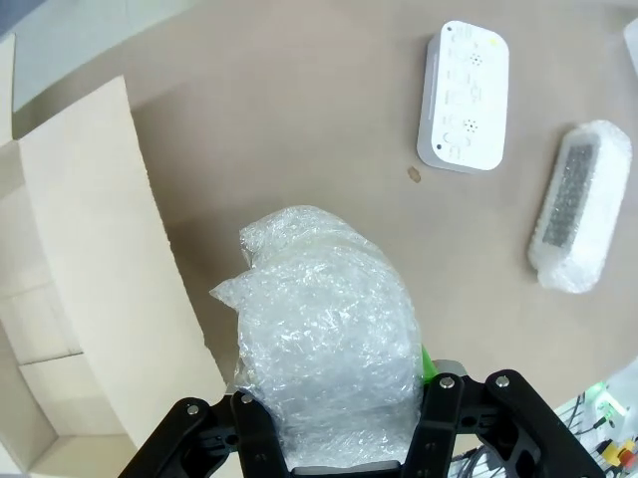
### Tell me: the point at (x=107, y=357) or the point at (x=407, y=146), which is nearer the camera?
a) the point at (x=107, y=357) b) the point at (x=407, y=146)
a) the point at (x=107, y=357)

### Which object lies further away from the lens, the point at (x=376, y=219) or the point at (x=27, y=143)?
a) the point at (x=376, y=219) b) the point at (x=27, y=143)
a) the point at (x=376, y=219)

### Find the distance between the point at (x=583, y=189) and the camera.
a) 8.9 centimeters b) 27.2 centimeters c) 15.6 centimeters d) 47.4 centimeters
b) 27.2 centimeters

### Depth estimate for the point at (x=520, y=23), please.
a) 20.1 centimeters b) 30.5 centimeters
b) 30.5 centimeters

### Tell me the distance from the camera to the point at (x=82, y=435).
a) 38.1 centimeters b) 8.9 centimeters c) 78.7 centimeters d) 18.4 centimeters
a) 38.1 centimeters

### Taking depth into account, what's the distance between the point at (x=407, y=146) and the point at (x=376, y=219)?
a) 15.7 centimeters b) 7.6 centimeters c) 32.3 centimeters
b) 7.6 centimeters

